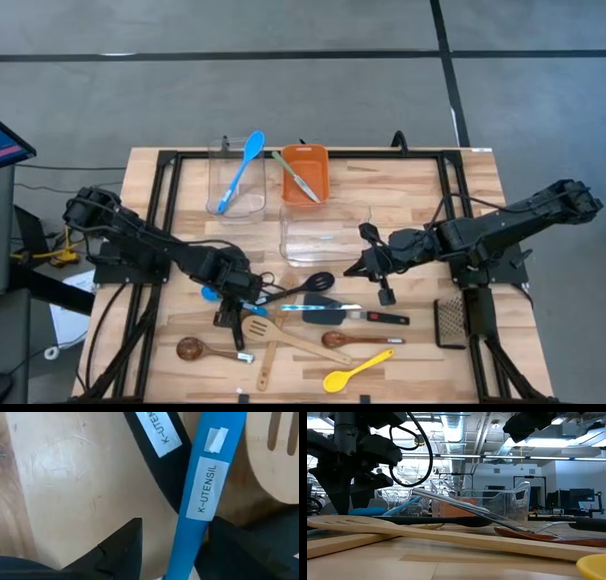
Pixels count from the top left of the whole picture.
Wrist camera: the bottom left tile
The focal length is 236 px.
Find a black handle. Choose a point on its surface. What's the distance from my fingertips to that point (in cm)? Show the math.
Where the fingertips would meet: at (178, 528), depth ≈ 11.0 cm
Black handle: at (154, 423), depth ≈ 10.0 cm
Forward = object depth - fingertip depth = 10.0 - 11.0 = -1.0 cm
Right of the fingertips ≈ -1.1 cm
Down from the fingertips ≈ -4.6 cm
Distance = √(forward² + right² + down²) = √((-1.0)² + (-1.1)² + (-4.6)²) = 4.8 cm
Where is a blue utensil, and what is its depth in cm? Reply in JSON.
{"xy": [205, 478], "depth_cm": 9.4}
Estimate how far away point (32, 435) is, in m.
0.116
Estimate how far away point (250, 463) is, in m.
0.112
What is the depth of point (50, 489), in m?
0.121
